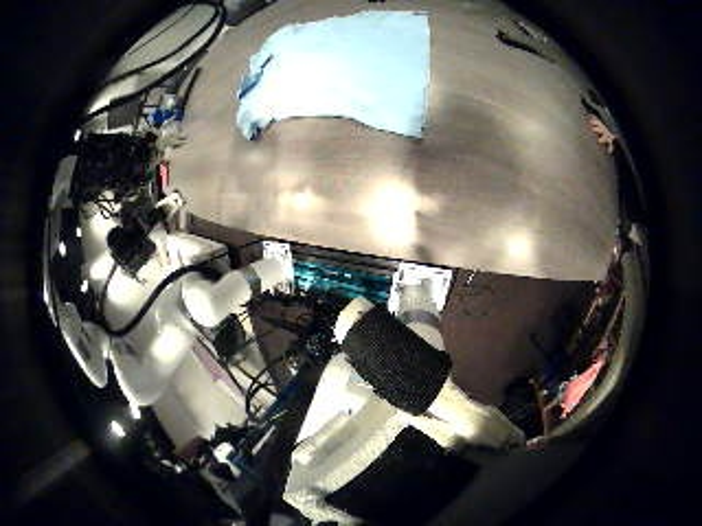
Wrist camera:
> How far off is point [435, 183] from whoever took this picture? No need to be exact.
Approx. 24 cm
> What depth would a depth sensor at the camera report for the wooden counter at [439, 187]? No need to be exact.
Approx. 24 cm
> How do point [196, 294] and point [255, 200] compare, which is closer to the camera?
Point [196, 294]
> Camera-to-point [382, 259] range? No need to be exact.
Approx. 42 cm
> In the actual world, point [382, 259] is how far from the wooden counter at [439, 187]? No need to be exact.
Approx. 23 cm
